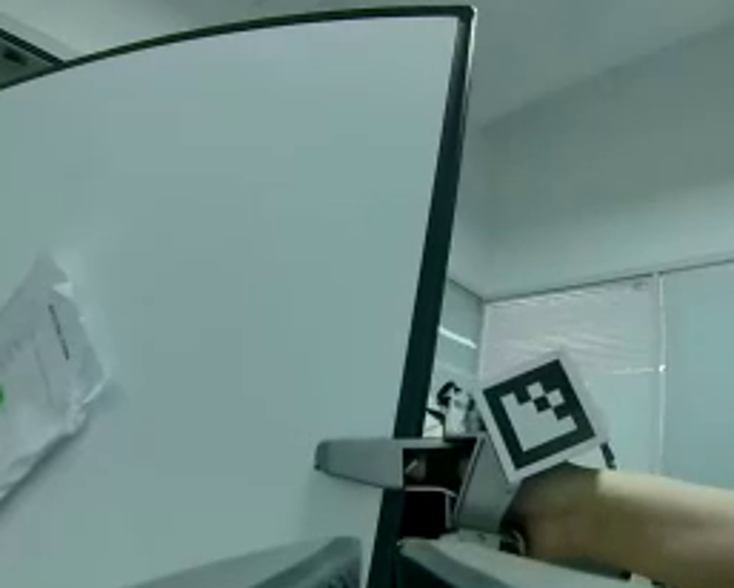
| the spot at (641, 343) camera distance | 2.0 m |
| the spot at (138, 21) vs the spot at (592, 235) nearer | The spot at (138, 21) |
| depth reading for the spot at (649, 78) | 2.3 m |
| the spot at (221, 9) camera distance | 1.9 m |
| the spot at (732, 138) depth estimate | 1.8 m |
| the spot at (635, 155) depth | 2.3 m |
